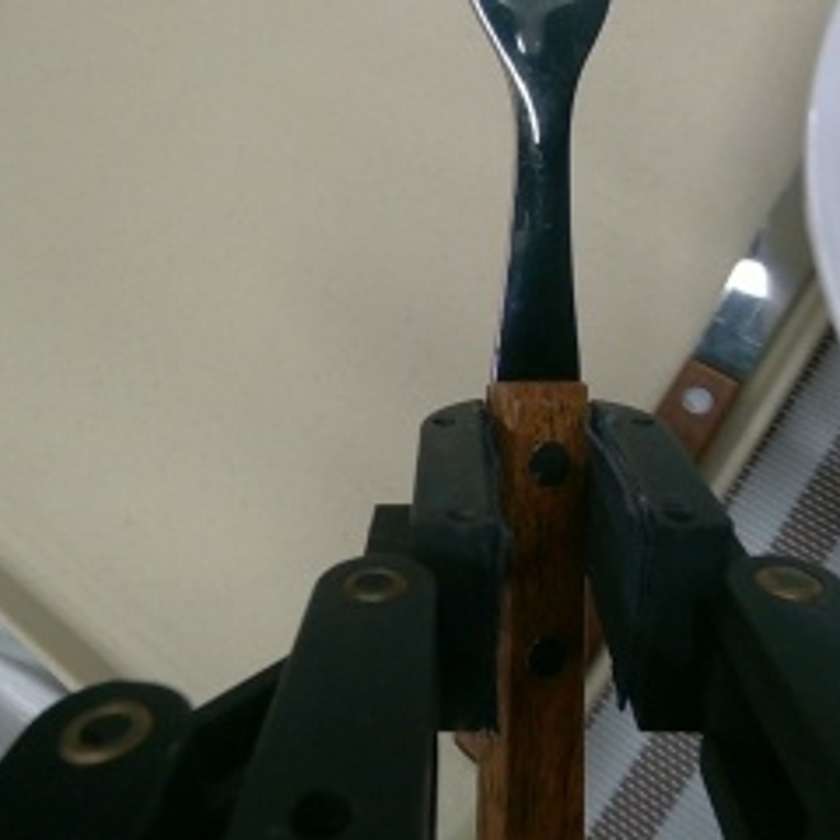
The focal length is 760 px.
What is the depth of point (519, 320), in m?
0.09
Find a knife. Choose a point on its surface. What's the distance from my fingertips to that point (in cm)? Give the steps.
Where the fingertips would meet: at (530, 477), depth ≈ 11.2 cm
Knife: at (775, 271), depth ≈ 17.1 cm
Forward = object depth − fingertip depth = 17.1 − 11.2 = 5.9 cm
Right of the fingertips ≈ 6.0 cm
Down from the fingertips ≈ -4.2 cm
Total distance = √(forward² + right² + down²) = √(5.9² + 6.0² + (-4.2)²) = 9.4 cm
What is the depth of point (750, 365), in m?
0.17
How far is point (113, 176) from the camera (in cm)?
22.0
